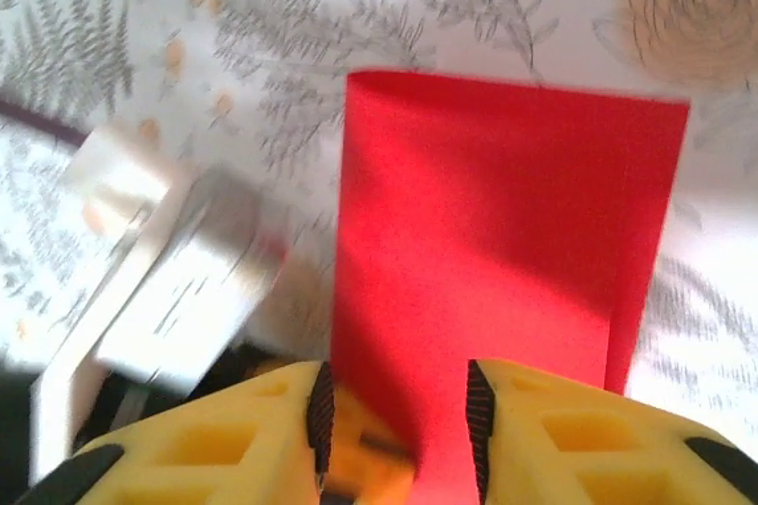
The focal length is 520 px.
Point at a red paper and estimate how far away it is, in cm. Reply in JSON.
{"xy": [504, 207], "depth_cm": 15.4}
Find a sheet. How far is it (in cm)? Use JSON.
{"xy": [198, 7], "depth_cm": 22.8}
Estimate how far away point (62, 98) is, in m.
0.298
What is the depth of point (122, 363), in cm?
11.8
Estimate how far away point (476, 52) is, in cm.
15.8
